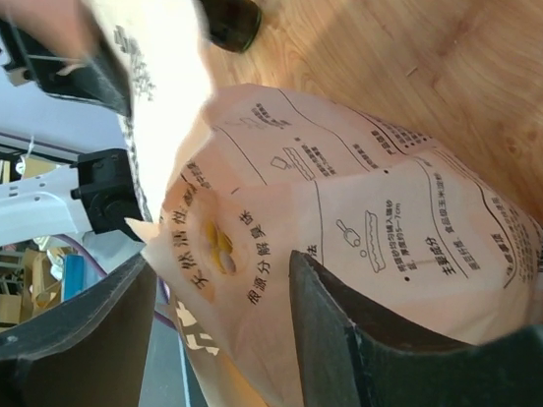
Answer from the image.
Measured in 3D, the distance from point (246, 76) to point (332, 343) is 46.2cm.
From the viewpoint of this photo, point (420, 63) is 31.4cm away.
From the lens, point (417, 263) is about 16.0cm away.
